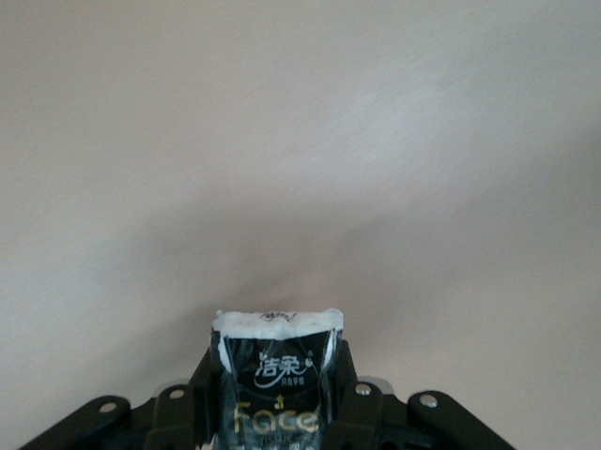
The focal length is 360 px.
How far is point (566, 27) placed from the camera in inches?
7.86

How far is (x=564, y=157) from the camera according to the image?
208mm

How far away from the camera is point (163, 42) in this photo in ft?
0.676

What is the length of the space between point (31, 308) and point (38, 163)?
0.091m

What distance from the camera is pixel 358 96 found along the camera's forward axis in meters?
0.207

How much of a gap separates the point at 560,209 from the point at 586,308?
0.209ft

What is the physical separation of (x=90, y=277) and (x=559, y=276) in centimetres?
28.5

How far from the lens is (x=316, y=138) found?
0.690 ft

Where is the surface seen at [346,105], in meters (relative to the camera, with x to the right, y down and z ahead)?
(0.025, -0.069, 0.208)

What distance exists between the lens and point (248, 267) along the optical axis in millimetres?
220

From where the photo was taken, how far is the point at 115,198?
217 mm

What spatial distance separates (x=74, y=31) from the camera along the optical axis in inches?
8.13

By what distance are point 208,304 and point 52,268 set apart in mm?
100

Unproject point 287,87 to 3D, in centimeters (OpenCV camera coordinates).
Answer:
(-0.9, -8.0, 20.7)

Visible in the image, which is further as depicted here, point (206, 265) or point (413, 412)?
point (206, 265)

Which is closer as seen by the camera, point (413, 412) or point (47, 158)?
point (413, 412)

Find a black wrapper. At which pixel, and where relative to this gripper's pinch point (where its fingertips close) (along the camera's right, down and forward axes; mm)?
[278, 361], offset (2, -10, -29)
